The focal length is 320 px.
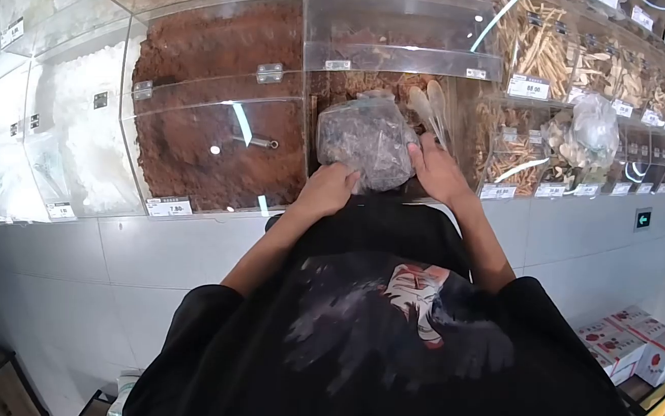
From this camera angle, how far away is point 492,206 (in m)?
1.452

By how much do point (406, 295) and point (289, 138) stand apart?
0.354m

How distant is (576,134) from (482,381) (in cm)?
58.5

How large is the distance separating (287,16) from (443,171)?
388mm

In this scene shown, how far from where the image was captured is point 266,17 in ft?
1.545

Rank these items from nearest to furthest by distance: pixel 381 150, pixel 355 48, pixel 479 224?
pixel 479 224 → pixel 381 150 → pixel 355 48

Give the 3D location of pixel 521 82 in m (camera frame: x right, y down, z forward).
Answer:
(0.349, -0.238, 0.475)

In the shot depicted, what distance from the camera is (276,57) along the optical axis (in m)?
0.479

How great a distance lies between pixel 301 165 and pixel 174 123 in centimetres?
25.0

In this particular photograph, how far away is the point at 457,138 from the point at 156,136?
0.652m

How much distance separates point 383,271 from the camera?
32.0cm

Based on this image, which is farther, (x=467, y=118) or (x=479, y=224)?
(x=467, y=118)

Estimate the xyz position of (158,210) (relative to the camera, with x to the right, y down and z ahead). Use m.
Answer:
(-0.343, 0.005, 0.550)

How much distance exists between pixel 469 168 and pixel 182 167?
62.1 centimetres

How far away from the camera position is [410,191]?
639 mm

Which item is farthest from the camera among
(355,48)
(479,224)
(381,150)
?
(355,48)

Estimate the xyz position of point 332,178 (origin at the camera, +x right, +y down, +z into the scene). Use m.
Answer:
(0.000, -0.045, 0.485)

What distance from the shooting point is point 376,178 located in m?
0.563

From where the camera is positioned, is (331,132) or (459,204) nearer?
(459,204)

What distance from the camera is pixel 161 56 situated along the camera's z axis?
1.531 ft

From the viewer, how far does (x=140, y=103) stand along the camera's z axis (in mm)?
473

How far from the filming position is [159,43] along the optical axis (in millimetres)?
468
